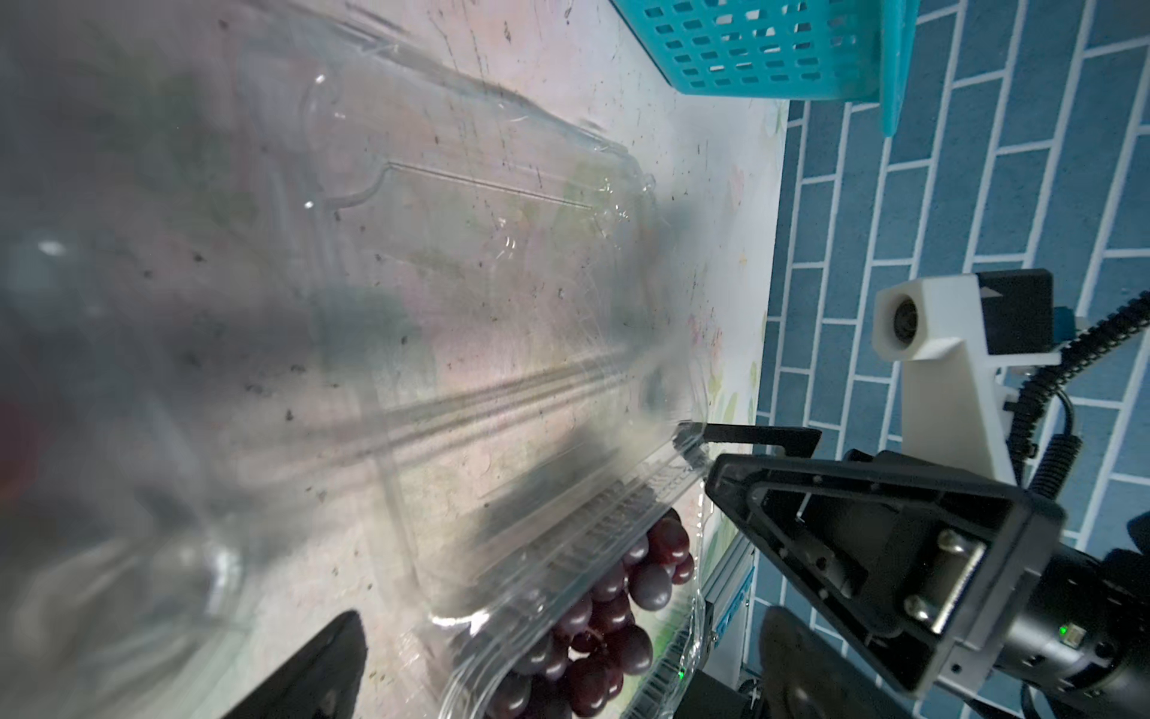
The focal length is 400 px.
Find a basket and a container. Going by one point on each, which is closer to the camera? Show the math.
Basket: at (760, 48), depth: about 17.2 cm
Container: at (341, 268), depth: about 10.9 cm
Compare the depths: 10.9 < 17.2
Closer to the camera: container
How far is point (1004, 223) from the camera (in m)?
0.395
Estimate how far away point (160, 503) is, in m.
0.087
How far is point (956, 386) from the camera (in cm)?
15.6
